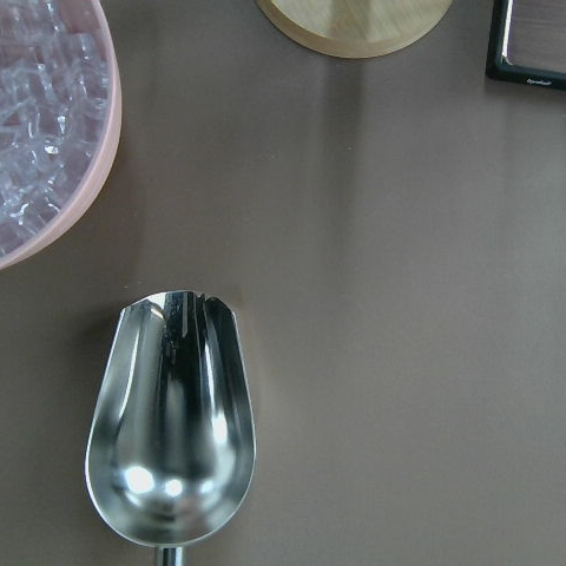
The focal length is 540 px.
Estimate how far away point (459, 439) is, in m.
0.360
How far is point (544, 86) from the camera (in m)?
0.366
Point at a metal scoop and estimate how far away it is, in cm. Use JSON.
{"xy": [170, 459], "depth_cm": 32.3}
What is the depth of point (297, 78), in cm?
35.9
